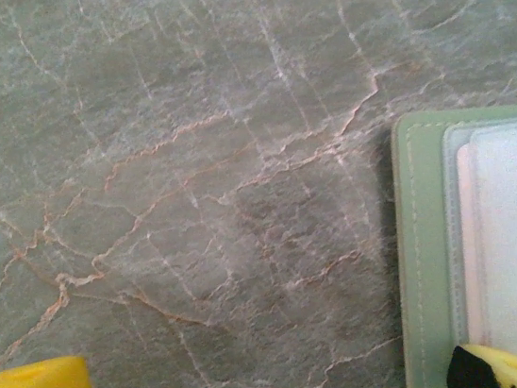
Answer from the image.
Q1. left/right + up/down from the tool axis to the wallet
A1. 2.1 inches right, then 1.7 inches up.

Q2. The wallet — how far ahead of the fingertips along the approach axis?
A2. 0.8 inches.

